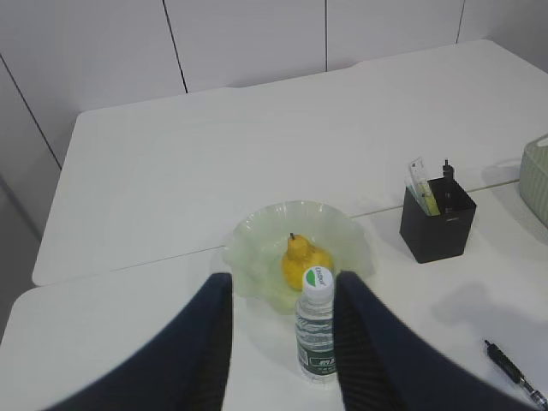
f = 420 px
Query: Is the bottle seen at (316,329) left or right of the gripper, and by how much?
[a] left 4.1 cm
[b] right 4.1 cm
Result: b
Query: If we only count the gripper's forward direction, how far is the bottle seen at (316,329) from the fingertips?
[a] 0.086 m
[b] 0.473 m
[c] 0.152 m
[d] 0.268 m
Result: d
